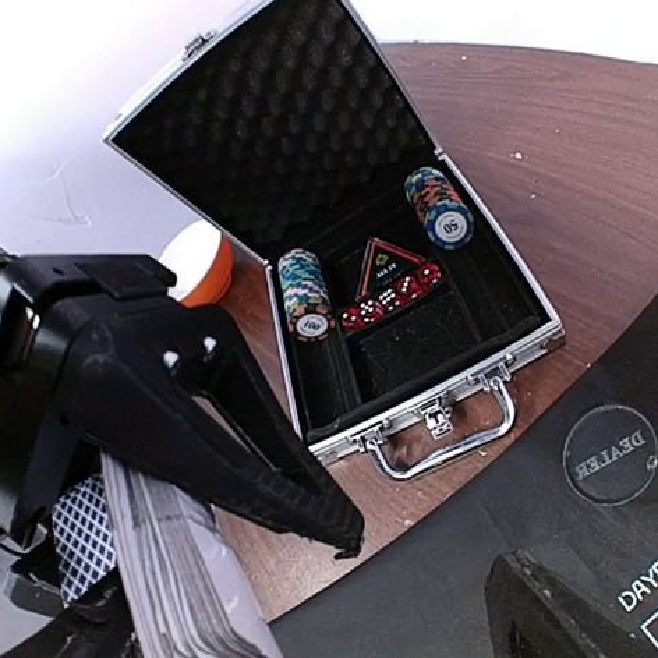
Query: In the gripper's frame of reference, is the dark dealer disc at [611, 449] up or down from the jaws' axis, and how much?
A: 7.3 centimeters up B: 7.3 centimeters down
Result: B
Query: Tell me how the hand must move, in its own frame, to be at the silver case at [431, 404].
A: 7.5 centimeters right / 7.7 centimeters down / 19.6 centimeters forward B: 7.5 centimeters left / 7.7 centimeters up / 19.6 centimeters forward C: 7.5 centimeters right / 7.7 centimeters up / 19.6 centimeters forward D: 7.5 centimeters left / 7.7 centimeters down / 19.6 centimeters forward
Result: A
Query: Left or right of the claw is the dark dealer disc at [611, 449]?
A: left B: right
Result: B
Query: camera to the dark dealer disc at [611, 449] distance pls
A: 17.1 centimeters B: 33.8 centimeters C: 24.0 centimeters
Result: C
